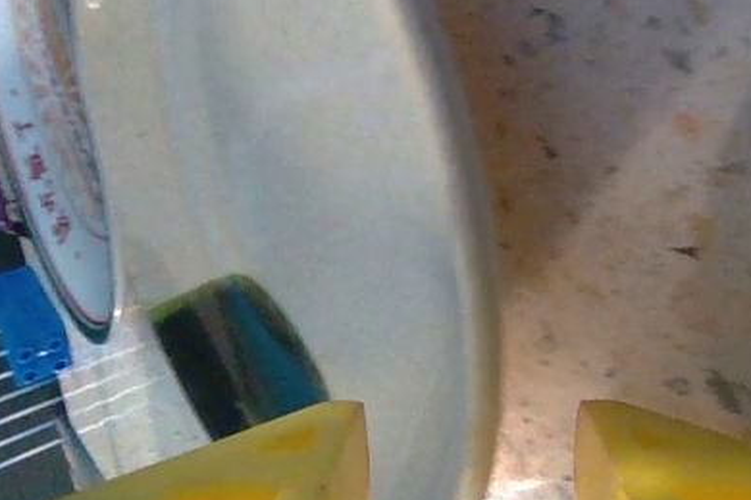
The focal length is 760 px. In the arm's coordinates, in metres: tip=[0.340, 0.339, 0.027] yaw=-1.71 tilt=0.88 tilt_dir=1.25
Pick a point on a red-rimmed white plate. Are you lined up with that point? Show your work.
Red-rimmed white plate: at (24, 133)
Spot straight below the gripper: (470, 441)
Gap right in the picture ≈ -0.301 m
Gap up in the picture ≈ -0.025 m (as if seen from straight overhead; perspective puts the point's pixel above the landing spot)
Picture right, in the arm's axes = (cos(yaw), sin(yaw)) = (cos(-1.71), sin(-1.71)) = (-0.139, -0.990)
Picture up, in the arm's axes = (-sin(yaw), cos(yaw)) = (0.990, -0.139)
Move = gap right · picture right + gap up · picture up = -0.301 · (-0.139, -0.990) + (-0.025) · (0.990, -0.139) = (0.017, 0.301) m
New position = tip + move = (0.340, 0.339) + (0.017, 0.301) = (0.357, 0.640) m
Distance to move = √(0.017² + 0.301²) = 0.301 m
Lined up (within 0.02 m)? 0.301 ≥ 0.02, so no
